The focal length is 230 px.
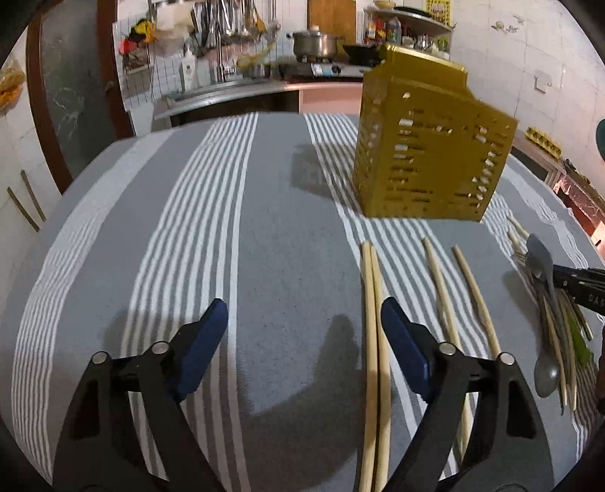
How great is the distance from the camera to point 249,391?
0.356 ft

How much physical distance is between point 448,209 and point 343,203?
0.112 metres

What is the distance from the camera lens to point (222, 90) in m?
0.833

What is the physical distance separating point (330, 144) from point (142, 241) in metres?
0.276

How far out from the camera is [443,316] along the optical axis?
13.9 cm

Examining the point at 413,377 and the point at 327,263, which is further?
the point at 327,263

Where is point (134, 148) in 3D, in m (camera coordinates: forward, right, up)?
(0.337, -0.325, 0.186)

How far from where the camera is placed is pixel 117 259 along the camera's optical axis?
164 millimetres

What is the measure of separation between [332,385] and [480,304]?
128 mm

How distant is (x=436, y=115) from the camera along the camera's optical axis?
0.137 meters

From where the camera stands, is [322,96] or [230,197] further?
[322,96]

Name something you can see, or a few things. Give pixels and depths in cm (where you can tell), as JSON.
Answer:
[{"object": "metal spoon", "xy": [546, 374]}, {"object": "yellow perforated utensil holder", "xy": [431, 151], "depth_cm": 16.0}]

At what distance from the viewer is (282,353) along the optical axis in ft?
0.411

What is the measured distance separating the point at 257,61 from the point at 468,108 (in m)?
1.412

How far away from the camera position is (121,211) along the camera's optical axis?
210mm

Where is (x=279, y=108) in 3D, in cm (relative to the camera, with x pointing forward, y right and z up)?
(97.0, -10.8, 65.6)

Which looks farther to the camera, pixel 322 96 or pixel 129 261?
pixel 322 96

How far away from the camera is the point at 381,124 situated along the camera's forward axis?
0.153 meters
